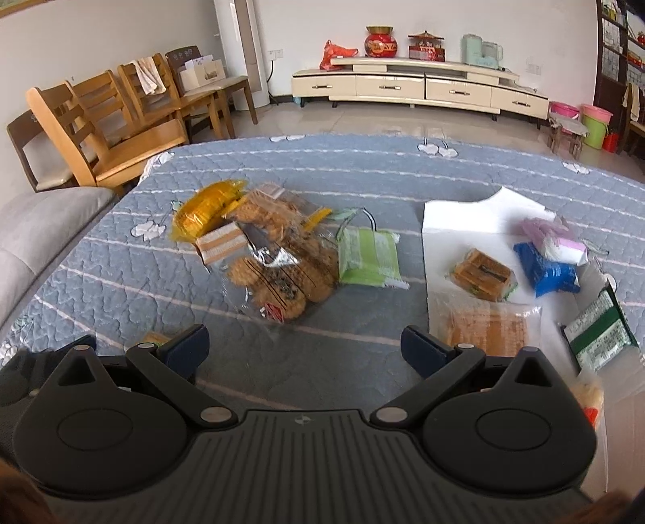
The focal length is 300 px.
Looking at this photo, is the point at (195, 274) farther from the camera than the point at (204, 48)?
No

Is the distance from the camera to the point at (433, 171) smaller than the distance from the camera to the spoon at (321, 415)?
I can't tell, because I don't see any spoon.

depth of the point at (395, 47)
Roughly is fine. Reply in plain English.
Relative to the camera, the point at (395, 47) sits at a depth of 192 cm.

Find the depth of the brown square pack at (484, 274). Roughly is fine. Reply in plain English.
From where the picture was taken, the brown square pack at (484, 274) is about 22 cm away.

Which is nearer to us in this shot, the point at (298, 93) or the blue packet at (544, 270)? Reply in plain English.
Between the point at (298, 93) and the blue packet at (544, 270), the one that comes first in depth is the blue packet at (544, 270).

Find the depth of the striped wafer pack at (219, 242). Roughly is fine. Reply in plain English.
Along the camera's viewing axis, the striped wafer pack at (219, 242) is 28 cm out.

